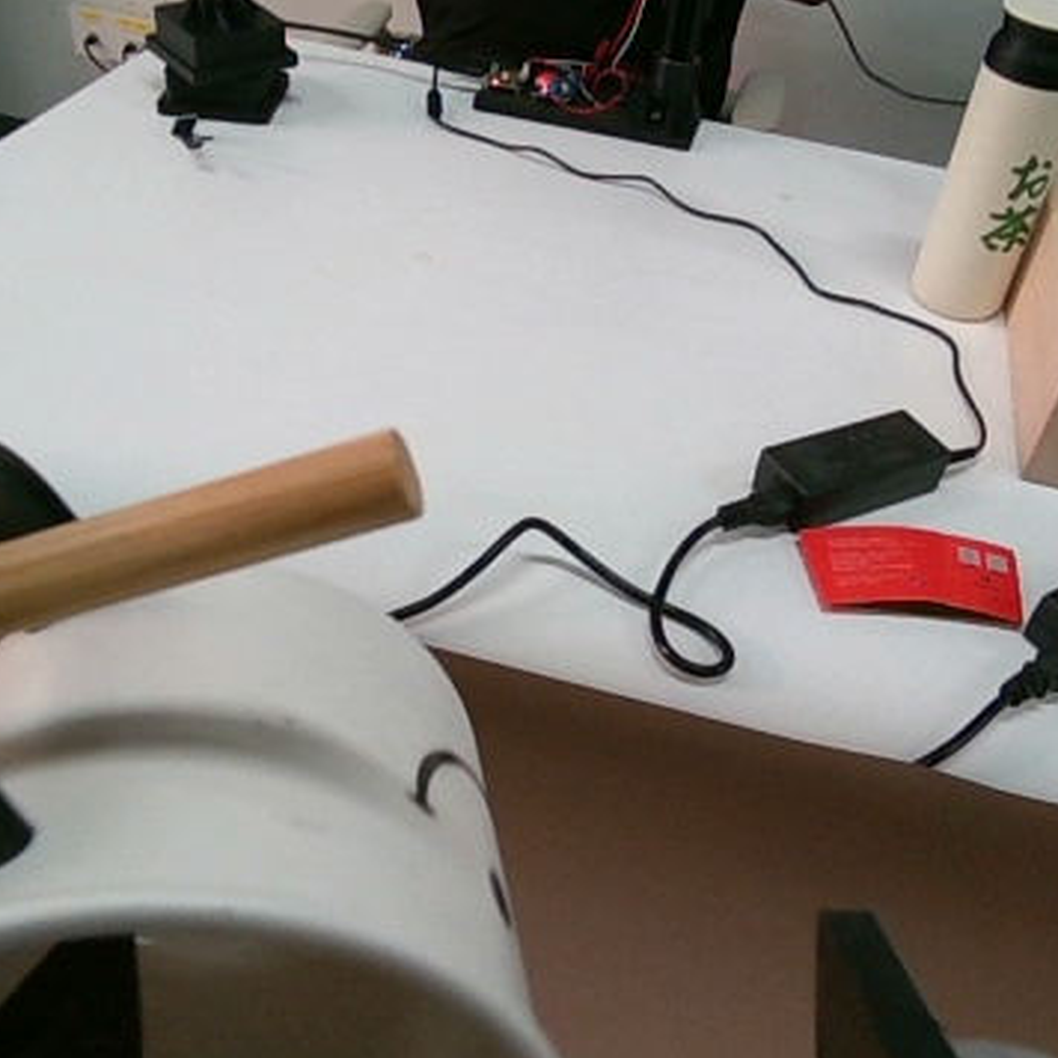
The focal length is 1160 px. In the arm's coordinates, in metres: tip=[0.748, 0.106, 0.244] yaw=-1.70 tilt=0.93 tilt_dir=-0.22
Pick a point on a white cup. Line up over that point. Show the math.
White cup: at (239, 762)
Going straight down, the gripper lands at: (484, 941)
Error right in the image ≈ -0.031 m
Error up in the image ≈ 0.000 m
Image right, in the arm's axes = (cos(yaw), sin(yaw)) = (cos(-1.70), sin(-1.70)) = (-0.129, -0.992)
Image up, in the arm's axes = (-sin(yaw), cos(yaw)) = (0.992, -0.129)
Move = error right · image right + error up · image up = -0.031 · (-0.129, -0.992) + 0.000 · (0.992, -0.129) = (0.004, 0.031) m
Target = tip + move = (0.748, 0.106) + (0.004, 0.031) = (0.752, 0.137) m
Distance to move = √(0.004² + 0.031²) = 0.031 m
Already lined up (within 0.02 m)? 0.031 ≥ 0.02, so no
